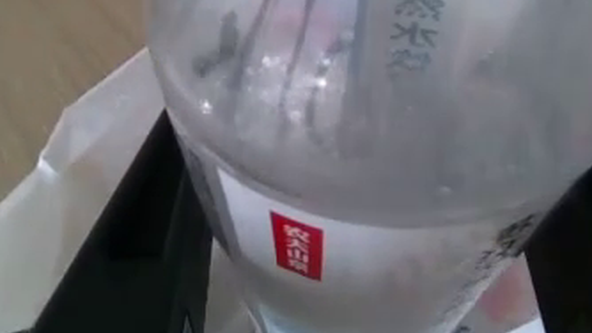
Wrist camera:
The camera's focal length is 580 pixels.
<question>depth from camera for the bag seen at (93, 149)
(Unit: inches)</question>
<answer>10.5 in.</answer>
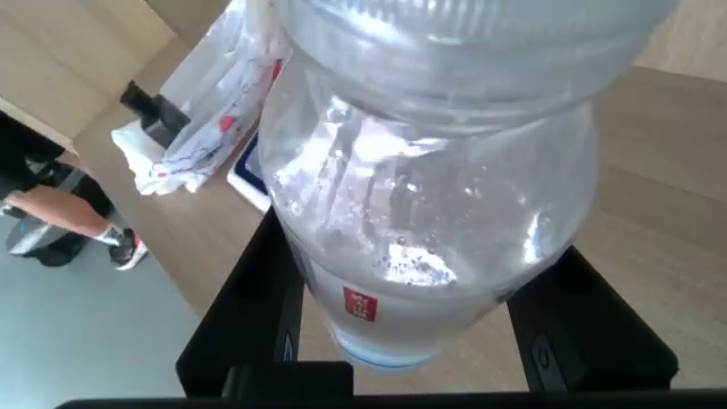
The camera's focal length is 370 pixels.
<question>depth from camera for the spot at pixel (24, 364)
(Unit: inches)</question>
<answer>60.6 in.</answer>
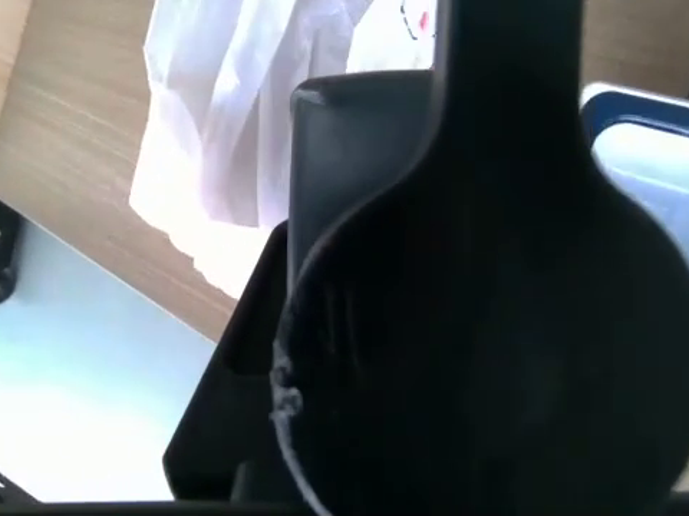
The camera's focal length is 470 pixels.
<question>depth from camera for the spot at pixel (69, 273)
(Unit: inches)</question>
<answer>60.9 in.</answer>
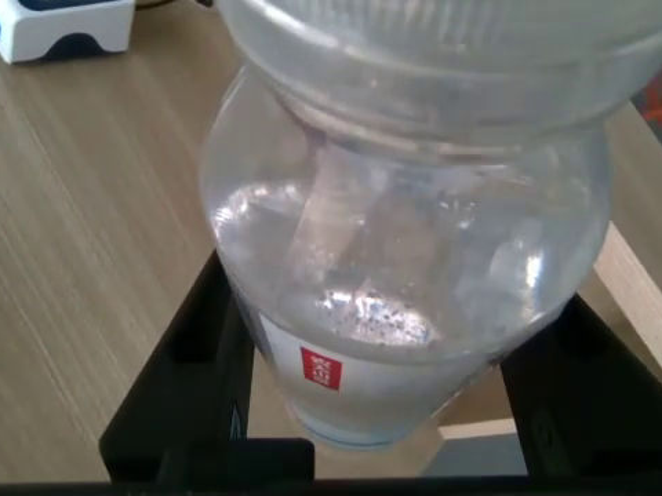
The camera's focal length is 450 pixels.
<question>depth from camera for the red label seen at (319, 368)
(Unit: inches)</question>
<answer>3.2 in.</answer>
